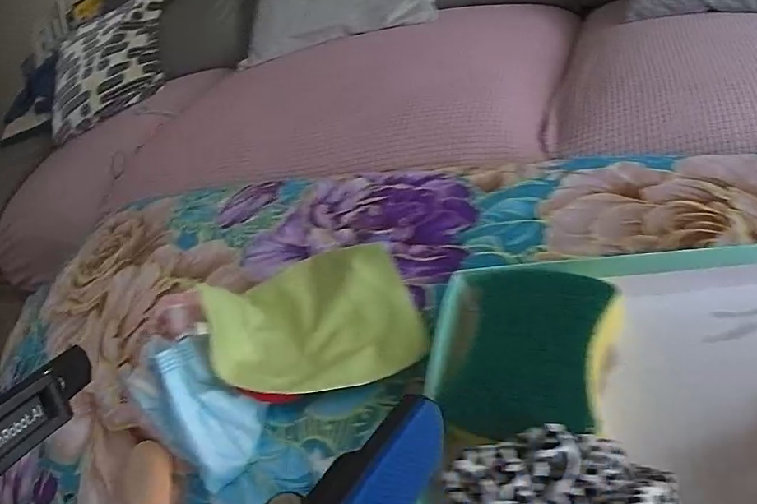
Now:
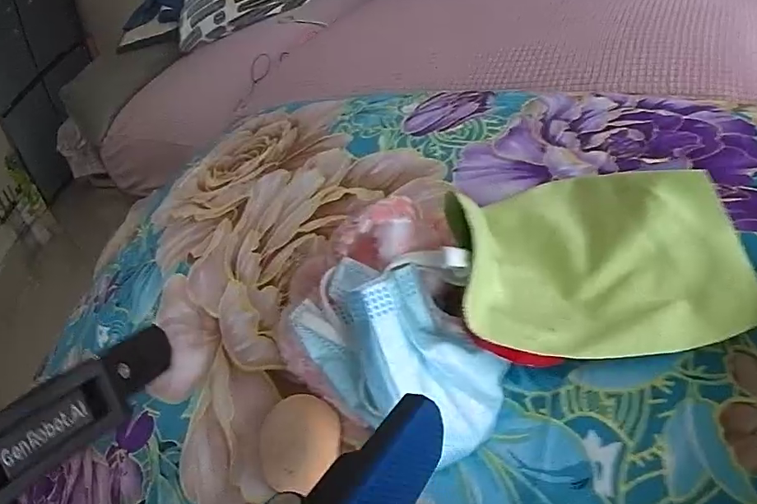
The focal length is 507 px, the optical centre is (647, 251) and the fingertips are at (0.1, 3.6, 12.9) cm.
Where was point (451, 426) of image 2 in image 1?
[225, 450]
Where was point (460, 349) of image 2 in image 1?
[226, 393]
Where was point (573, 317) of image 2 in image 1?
[301, 365]
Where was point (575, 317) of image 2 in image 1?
[302, 365]
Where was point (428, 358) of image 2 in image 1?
[204, 402]
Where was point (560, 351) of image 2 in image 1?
[283, 390]
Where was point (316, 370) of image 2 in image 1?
[149, 420]
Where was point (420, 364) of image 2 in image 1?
[199, 406]
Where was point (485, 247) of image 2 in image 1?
[227, 319]
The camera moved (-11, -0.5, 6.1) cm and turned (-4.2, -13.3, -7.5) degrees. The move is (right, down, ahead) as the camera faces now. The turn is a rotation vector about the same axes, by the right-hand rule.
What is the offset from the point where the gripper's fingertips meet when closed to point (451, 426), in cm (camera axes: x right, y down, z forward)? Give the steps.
Match in image 1: (225, 450)
Lens distortion: too large to triangulate
Estimated depth ≈ 17.5 cm
Right of the camera ≈ -7.5 cm
Down from the camera ≈ 6.7 cm
From the fingertips = (right, down, depth) - fingertips = (-7.5, 6.7, 17.5) - (0.1, 3.6, 12.9) = (-7.6, 3.1, 4.6) cm
Would closing now pinch that exact spot? no
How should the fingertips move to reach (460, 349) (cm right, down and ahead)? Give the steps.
Match in image 1: (226, 393)
Lens distortion: too large to triangulate
Estimated depth ≈ 18.4 cm
Right of the camera ≈ -7.2 cm
Down from the camera ≈ 3.8 cm
From the fingertips = (right, down, depth) - fingertips = (-7.2, 3.8, 18.4) - (0.1, 3.6, 12.9) = (-7.3, 0.2, 5.5) cm
Would closing now pinch that exact spot? no
